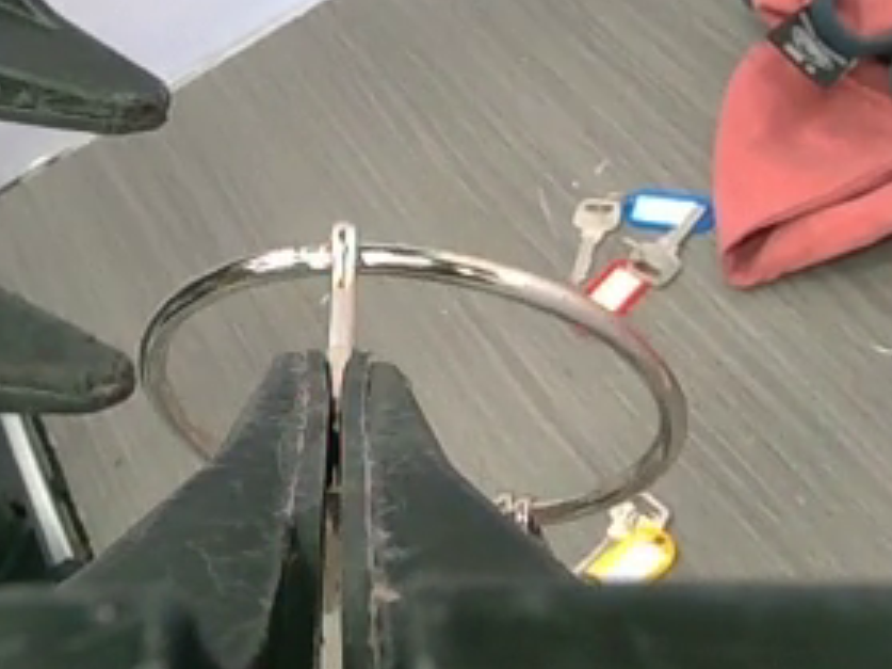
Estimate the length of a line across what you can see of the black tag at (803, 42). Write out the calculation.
Physical size ≈ 3.7 cm
Edges: (785, 22), (837, 78)
Size in the image = √((837 − 785)² + (78 − 22)²) = 76 px
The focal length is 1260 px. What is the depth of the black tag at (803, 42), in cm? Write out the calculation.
Depth = focal length × physical size ÷ size in the image = 1260 × 3.7 ÷ 76 = 61.3 cm
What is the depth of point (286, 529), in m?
0.092
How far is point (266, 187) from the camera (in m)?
0.750
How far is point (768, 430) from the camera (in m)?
0.564
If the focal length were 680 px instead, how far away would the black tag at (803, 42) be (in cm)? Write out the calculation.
Depth = focal length × physical size ÷ size in the image = 680 × 3.7 ÷ 76 = 33.1 cm
